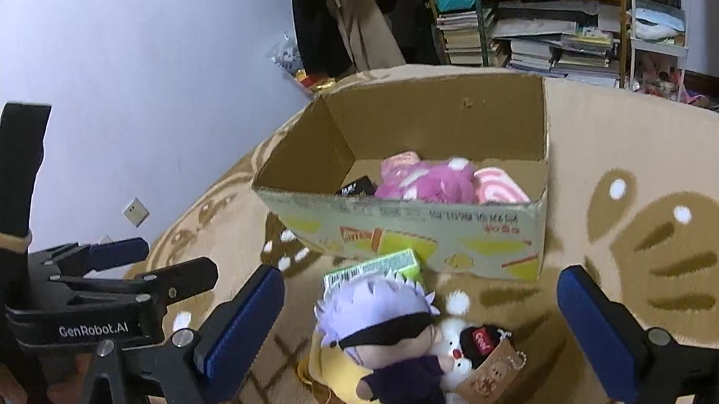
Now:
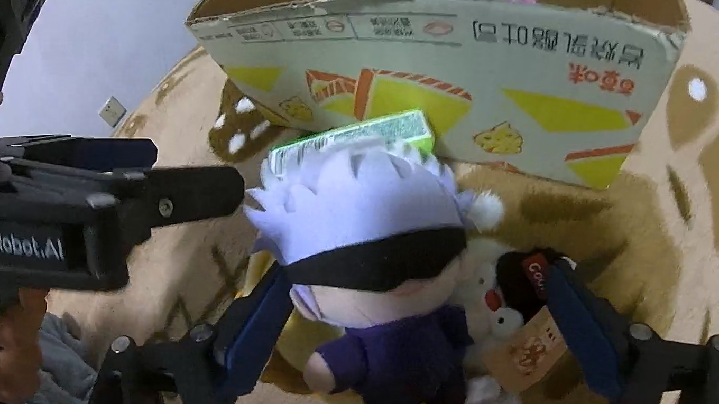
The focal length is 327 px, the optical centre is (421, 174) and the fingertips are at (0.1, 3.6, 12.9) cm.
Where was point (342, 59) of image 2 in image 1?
[363, 223]
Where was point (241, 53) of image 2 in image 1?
[294, 212]
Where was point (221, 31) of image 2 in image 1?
[282, 199]
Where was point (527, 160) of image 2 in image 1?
[480, 270]
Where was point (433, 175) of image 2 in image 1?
[411, 287]
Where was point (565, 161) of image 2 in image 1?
[502, 268]
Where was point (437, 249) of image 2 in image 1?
[415, 323]
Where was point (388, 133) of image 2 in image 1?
[393, 263]
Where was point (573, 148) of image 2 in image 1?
[503, 261]
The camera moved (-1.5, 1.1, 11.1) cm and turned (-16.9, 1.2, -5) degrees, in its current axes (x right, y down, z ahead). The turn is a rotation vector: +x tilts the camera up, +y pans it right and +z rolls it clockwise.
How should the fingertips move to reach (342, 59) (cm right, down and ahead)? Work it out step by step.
Same point in image 1: (363, 223)
Lens distortion: too large to triangulate
Estimated depth ≈ 13.5 cm
Right of the camera ≈ -3.4 cm
Down from the camera ≈ -5.0 cm
From the fingertips = (right, down, depth) − fingertips = (-3.4, -5.0, 13.5) − (0.1, 3.6, 12.9) = (-3.5, -8.6, 0.6) cm
Between the fingers? no
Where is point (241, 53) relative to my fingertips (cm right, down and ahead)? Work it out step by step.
Same point in image 1: (294, 212)
Lens distortion: too large to triangulate
Estimated depth ≈ 15.2 cm
Right of the camera ≈ -9.9 cm
Down from the camera ≈ -6.7 cm
From the fingertips = (right, down, depth) − fingertips = (-9.9, -6.7, 15.2) − (0.1, 3.6, 12.9) = (-10.0, -10.3, 2.3) cm
Between the fingers? no
